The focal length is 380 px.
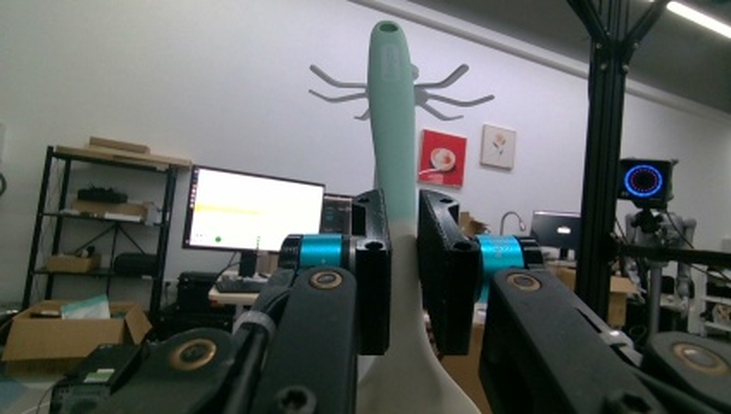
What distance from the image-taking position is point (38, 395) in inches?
70.19

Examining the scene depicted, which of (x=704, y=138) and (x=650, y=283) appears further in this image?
(x=704, y=138)

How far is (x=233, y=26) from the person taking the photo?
294.2cm

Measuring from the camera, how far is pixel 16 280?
97.19 inches

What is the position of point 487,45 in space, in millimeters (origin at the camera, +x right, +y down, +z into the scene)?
(1185, -1578, 3650)

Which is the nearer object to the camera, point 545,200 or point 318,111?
point 318,111

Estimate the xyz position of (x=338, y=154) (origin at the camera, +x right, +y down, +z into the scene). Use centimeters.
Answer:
(-22.8, -44.2, 315.8)

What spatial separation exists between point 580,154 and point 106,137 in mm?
4305

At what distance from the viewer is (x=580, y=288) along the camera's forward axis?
1.314 m

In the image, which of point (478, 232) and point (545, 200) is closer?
point (478, 232)

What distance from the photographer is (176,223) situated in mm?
2826

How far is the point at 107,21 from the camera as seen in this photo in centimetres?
269.6

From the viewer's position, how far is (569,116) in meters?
3.898

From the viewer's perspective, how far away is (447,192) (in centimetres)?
350.4

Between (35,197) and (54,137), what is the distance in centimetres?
43.5

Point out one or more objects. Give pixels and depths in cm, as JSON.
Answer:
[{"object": "mint-green utensil", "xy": [393, 130], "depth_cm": 12.9}]

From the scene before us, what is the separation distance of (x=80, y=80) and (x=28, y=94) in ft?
1.061

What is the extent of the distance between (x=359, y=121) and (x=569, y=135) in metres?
2.284
